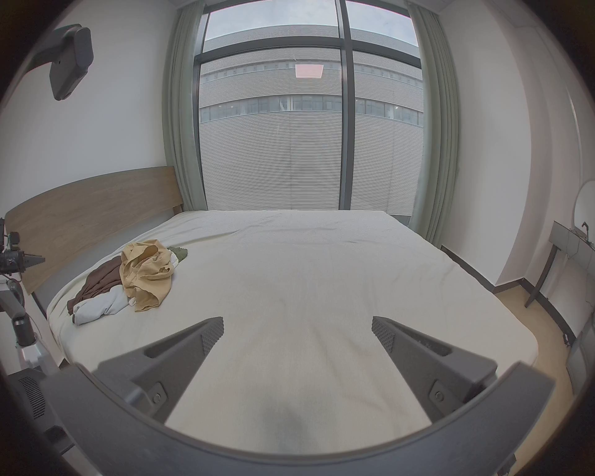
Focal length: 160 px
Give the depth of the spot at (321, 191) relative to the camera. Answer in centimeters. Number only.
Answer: 149.0
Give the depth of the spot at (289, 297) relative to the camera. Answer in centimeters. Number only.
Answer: 44.9
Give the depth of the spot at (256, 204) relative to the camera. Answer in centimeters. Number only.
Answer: 153.0
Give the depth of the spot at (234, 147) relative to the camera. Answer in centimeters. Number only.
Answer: 132.8
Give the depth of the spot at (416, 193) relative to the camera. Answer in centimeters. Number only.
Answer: 127.1
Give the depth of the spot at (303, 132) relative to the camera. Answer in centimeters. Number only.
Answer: 127.6
